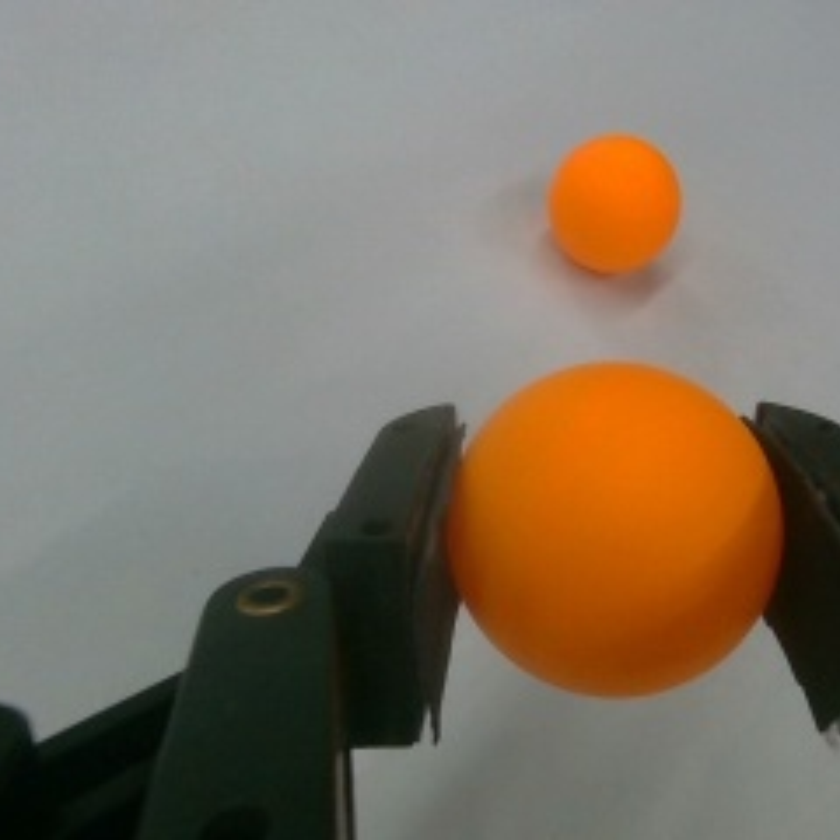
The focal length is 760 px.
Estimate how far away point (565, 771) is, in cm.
15.8
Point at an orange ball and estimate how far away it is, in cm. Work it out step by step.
Position in the image: (617, 187)
Opposite edges: (616, 138), (616, 271)
Apparent size = 271 − 138 = 133 px
True size ≈ 3.7 cm
Depth = focal length × true size / apparent size = 760 × 3.7 / 133 = 21.1 cm
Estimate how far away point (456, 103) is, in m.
0.27
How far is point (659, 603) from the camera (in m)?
0.07
